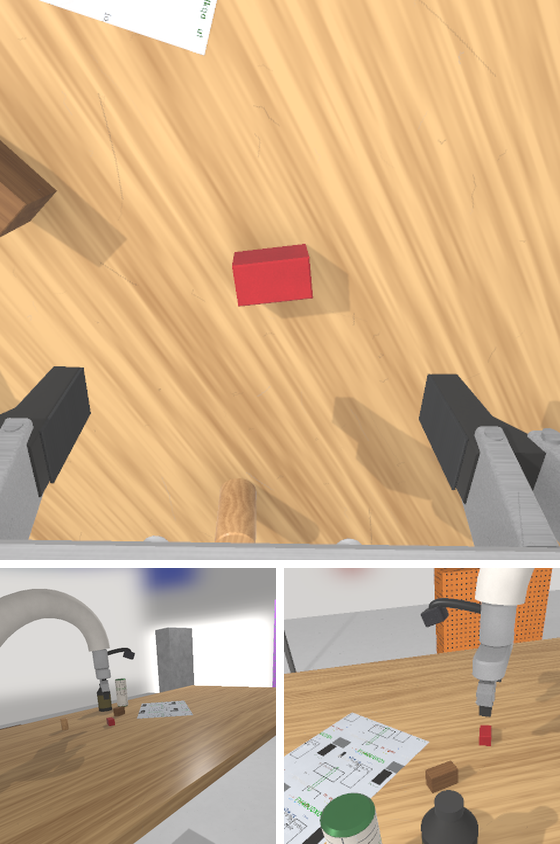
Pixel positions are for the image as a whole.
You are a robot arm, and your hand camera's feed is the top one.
Tell me by how much the point at (99,307) is farther from the camera than the point at (115,97). Give it in centimeters. Number only. Answer: 3.9
So how far away from us is the cylinder at (237,512) in this picture? Give it in centimeters. Number only. Answer: 26.7
Can you tell how far the point at (60,15) is from the camera? Give it in centimeters. Number only. Answer: 19.0
How much distance lies between the block at (272,274) and the cylinder at (237,512), point to point? Give it in centimeters. Number only. Answer: 15.2
What is the distance between the camera and the point at (295,207)? Give it in centimeters. Number only. Answer: 22.6
Please tell me the depth of the block at (272,274) as seen from the camera. Give it in centimeters. Number only. Answer: 21.5
What's the distance between the point at (115,97) and the point at (468,173)? Give it in centimeters. Number only. Answer: 17.2
Does the point at (468,173) fall at a range of less than 36 centimeters from the camera? Reply YES or NO. Answer: YES
